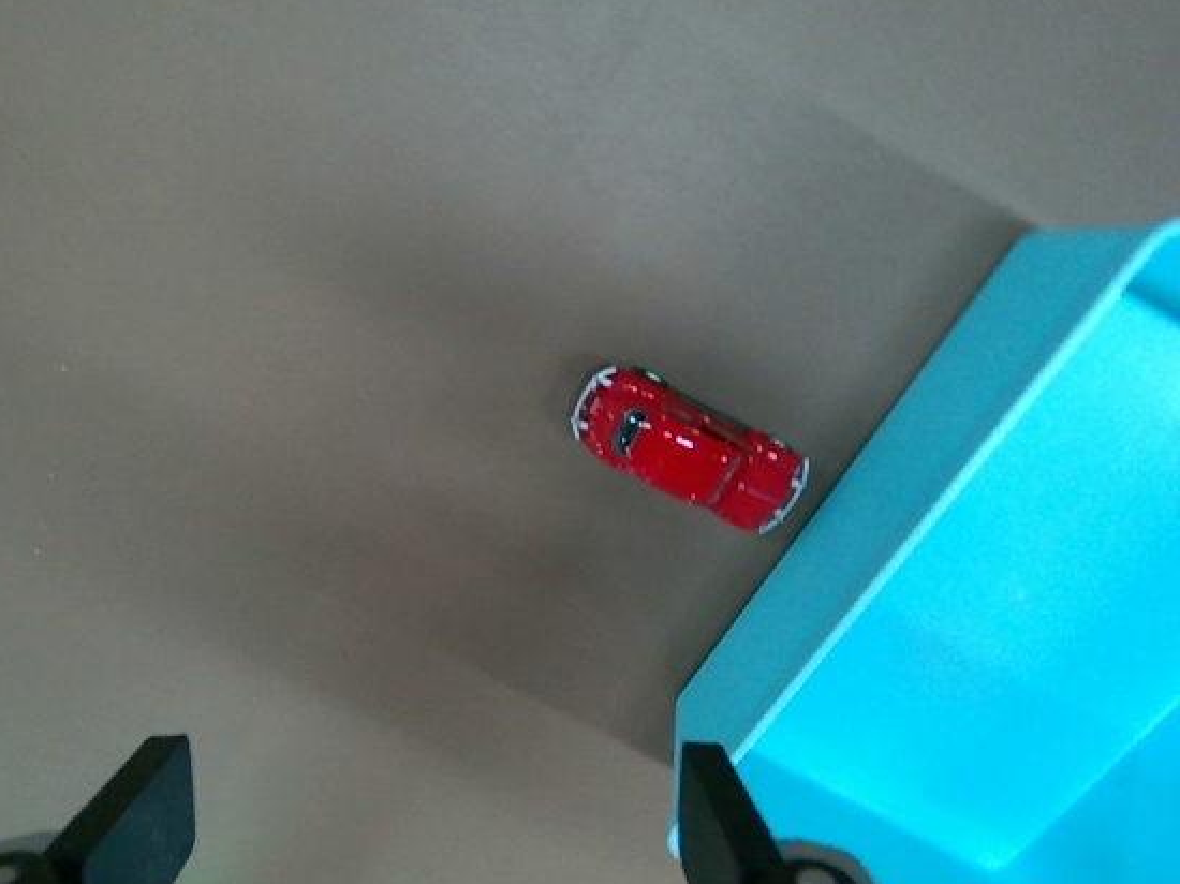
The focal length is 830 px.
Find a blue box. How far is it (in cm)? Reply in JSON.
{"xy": [966, 629], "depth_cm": 43.2}
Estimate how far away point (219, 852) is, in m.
0.54
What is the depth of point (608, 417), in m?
0.39
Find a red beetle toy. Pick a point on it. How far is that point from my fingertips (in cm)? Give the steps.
Where the fingertips would meet: pixel (444, 762), depth ≈ 16.4 cm
Red beetle toy: pixel (691, 445), depth ≈ 37.6 cm
Ahead = object depth - fingertip depth = 37.6 - 16.4 = 21.2 cm
Right of the fingertips ≈ 9.8 cm
Down from the fingertips ≈ -6.7 cm
Distance = √(ahead² + right² + down²) = √(21.2² + 9.8² + (-6.7)²) = 24.3 cm
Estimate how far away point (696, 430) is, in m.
0.38
